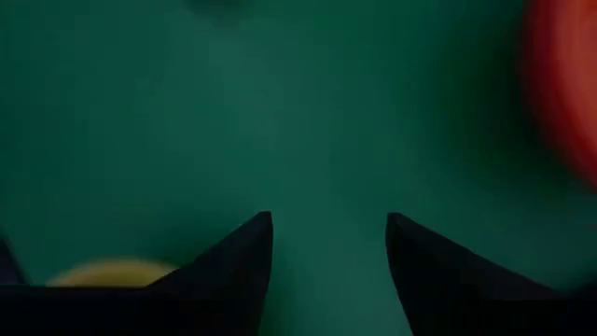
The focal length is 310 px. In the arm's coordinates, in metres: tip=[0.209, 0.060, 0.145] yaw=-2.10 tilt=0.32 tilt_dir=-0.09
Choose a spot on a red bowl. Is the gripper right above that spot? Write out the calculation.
Red bowl: pixel (571, 115)
Spot straight below the gripper: (337, 178)
Error right in the image ≈ 0.122 m
Error up in the image ≈ 0.045 m
Image right, in the arm's axes = (cos(yaw), sin(yaw)) = (cos(-2.10), sin(-2.10)) = (-0.505, -0.863)
Image up, in the arm's axes = (-sin(yaw), cos(yaw)) = (0.863, -0.505)
Move = error right * image right + error up * image up = 0.122 * (-0.505, -0.863) + 0.045 * (0.863, -0.505) = (-0.023, -0.128) m
New position = tip + move = (0.209, 0.060) + (-0.023, -0.128) = (0.186, -0.068) m
Length of the move = sqrt((-0.023)^2 + (-0.128)^2) = 0.130 m
Lined up (within 0.02 m)? 0.130 >= 0.02, so no
